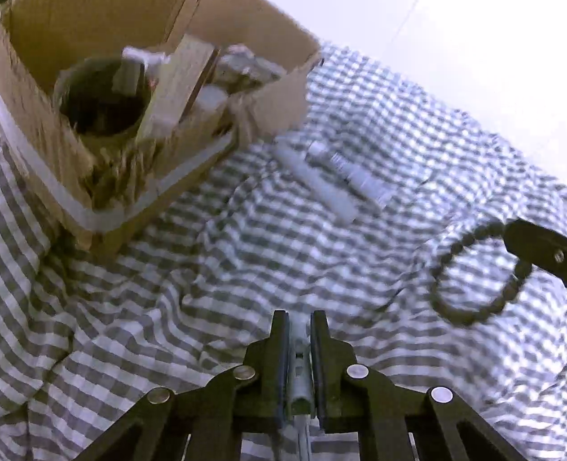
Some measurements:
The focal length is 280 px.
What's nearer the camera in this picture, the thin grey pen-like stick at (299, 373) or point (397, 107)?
the thin grey pen-like stick at (299, 373)
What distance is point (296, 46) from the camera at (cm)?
23.3 cm
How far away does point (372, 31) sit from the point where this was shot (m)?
0.354 m
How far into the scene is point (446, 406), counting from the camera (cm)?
4.7 cm
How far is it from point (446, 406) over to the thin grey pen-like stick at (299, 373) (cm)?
4.8 cm
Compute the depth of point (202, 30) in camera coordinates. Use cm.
26.6 cm
